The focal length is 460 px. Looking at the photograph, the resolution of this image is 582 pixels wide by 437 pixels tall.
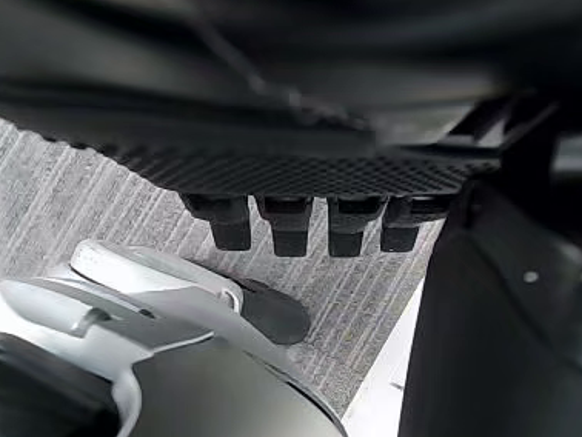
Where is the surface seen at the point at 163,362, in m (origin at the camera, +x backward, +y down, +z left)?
(-0.093, 0.030, 0.027)

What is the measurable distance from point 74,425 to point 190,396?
0.064 ft

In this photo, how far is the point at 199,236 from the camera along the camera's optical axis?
653mm

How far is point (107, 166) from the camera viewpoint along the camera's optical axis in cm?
65.7

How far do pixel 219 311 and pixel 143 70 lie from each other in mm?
122

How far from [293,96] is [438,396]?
0.145 ft

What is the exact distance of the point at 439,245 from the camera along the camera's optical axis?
0.070 metres

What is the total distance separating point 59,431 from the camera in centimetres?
7.3

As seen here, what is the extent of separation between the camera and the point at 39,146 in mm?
657

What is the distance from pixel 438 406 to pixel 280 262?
553mm

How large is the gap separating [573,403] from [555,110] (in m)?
0.033

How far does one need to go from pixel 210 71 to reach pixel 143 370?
5.9cm

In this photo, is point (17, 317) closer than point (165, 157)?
No

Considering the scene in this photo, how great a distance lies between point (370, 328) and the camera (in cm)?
59.9

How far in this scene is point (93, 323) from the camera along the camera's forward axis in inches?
4.20

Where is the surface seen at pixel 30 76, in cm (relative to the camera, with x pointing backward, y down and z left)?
(-5.4, -1.5, 2.7)

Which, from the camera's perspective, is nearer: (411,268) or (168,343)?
(168,343)

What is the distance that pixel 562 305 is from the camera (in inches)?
1.76

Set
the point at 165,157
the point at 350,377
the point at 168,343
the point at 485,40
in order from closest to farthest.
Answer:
the point at 485,40, the point at 165,157, the point at 168,343, the point at 350,377

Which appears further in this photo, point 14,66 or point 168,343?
point 168,343

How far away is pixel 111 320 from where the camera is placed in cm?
11.0

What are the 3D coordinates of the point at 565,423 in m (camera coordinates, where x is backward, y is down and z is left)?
(-0.045, 0.022, -0.030)

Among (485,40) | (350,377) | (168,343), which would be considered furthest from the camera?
(350,377)
